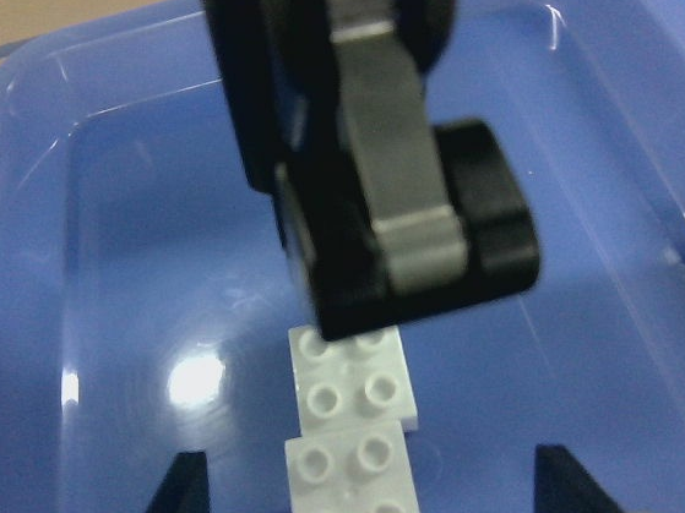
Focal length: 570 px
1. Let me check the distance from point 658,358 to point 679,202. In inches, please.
2 inches.
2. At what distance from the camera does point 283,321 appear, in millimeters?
192 millimeters.
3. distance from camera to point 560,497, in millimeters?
131 millimeters.
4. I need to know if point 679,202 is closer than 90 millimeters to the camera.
No.
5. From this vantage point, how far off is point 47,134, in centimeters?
23 centimeters.
